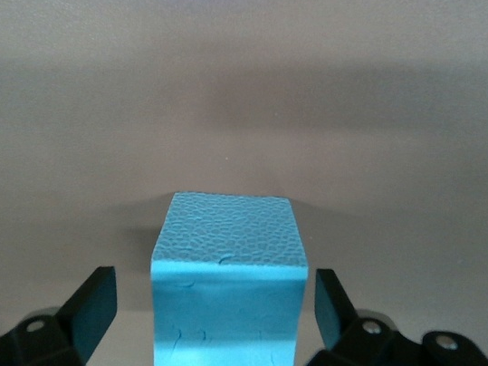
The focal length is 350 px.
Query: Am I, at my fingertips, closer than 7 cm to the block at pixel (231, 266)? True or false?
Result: True.
